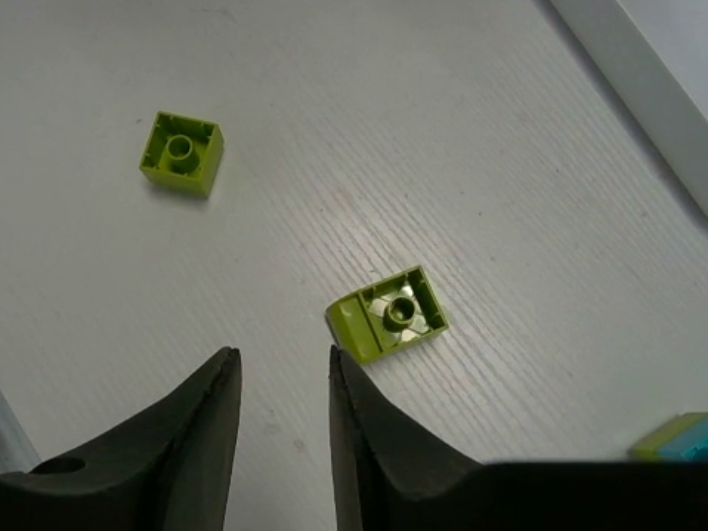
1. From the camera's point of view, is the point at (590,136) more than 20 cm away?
Yes
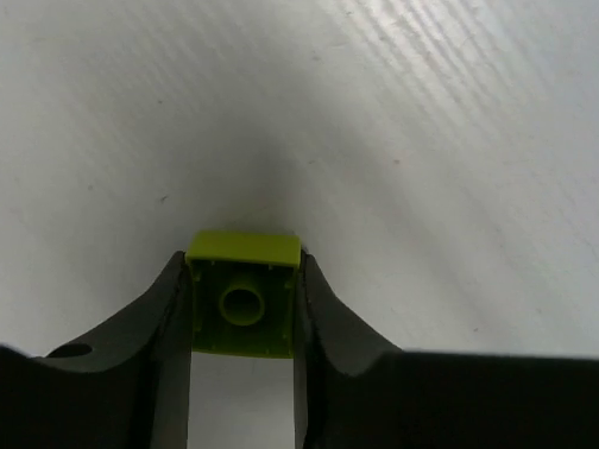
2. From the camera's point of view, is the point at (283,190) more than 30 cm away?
No
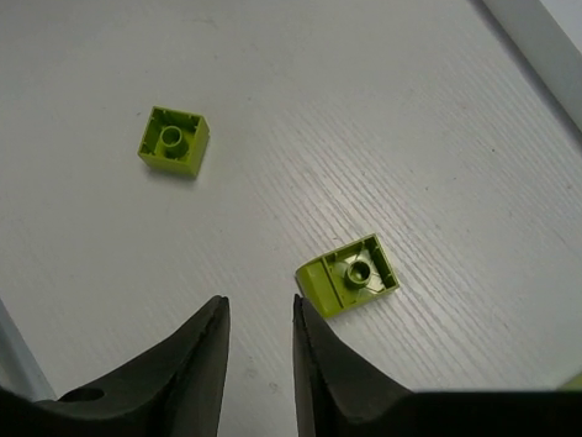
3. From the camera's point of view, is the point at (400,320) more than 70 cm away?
No
